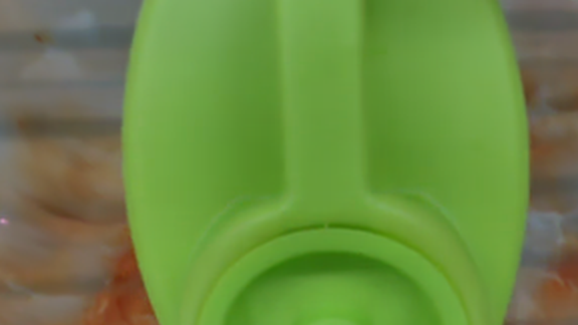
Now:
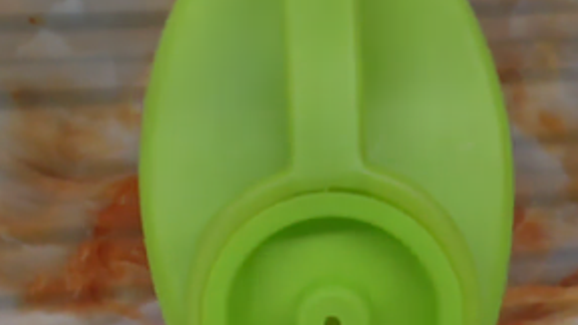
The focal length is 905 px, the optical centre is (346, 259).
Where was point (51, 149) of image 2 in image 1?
[62, 185]
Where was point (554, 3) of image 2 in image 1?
out of view
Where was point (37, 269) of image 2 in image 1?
[48, 322]
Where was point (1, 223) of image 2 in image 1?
[7, 269]
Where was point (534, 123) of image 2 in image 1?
out of view
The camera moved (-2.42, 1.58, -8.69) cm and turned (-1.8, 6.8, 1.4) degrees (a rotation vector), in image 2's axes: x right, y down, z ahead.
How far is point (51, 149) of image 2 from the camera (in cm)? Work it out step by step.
Same point in image 1: (62, 185)
Lens distortion: small
Without the rotation = (62, 185) rotated by (1.8, -6.8, -1.4) degrees = (-64, 161)
Shift in x = -64 - 51 = -115 px
Pixels from centre = -64 - 346 = -410 px
Depth = (focal length * move right - pixels from centre * move ahead) / shift = (905 * (-2.42) - (-410) * (-8.69)) / (-115) = (-2190.1 - 3562.9) / (-115) = -5753 / (-115) = 50.0 cm
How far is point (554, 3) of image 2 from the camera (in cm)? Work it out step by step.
Same point in image 1: out of view, so can't triangulate
Estimated depth ~ 52.2 cm
